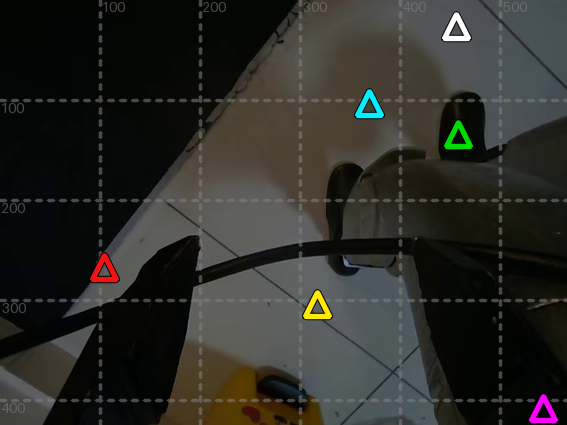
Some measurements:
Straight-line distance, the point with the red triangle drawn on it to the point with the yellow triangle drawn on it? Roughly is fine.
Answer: 38 cm
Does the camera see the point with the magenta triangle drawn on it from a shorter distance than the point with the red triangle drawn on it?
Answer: yes
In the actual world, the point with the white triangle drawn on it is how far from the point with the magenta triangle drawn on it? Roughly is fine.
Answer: 65 cm
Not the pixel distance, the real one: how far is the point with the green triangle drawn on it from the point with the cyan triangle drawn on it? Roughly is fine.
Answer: 15 cm
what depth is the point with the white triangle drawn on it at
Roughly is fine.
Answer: 57 cm
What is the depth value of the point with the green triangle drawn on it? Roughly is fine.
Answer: 57 cm
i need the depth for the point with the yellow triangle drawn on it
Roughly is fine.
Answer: 64 cm
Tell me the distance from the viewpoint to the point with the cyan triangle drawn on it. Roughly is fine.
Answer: 58 cm
